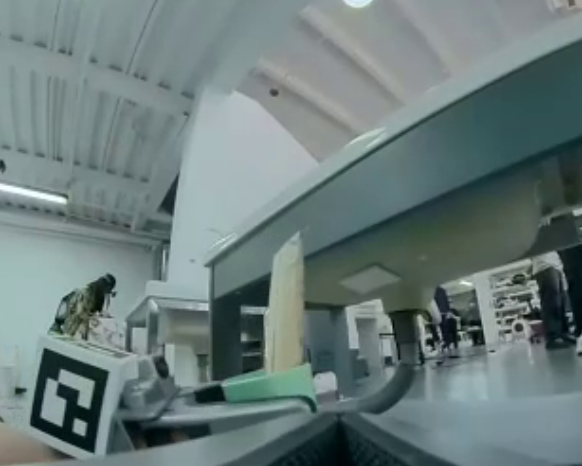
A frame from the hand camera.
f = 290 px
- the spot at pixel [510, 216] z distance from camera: 0.26 metres.
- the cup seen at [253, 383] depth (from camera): 0.18 metres.
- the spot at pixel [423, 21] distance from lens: 4.30 metres.
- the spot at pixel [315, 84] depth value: 6.03 metres.
